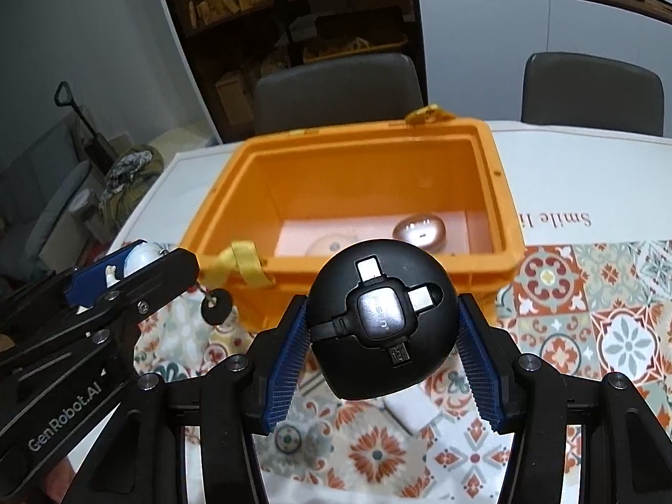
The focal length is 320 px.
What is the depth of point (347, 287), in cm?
10.3
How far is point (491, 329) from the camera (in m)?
0.090
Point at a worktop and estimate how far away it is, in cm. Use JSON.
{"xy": [609, 155], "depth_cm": 47.5}
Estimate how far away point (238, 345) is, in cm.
33.5
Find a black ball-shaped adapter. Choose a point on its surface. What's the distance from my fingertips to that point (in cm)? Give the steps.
Where the fingertips would meet: pixel (384, 308), depth ≈ 12.9 cm
Black ball-shaped adapter: pixel (380, 320), depth ≈ 9.7 cm
Ahead = object depth - fingertip depth = 9.7 - 12.9 = -3.2 cm
Right of the fingertips ≈ -0.2 cm
Down from the fingertips ≈ -0.5 cm
Straight-line distance = √(ahead² + right² + down²) = √((-3.2)² + (-0.2)² + (-0.5)²) = 3.2 cm
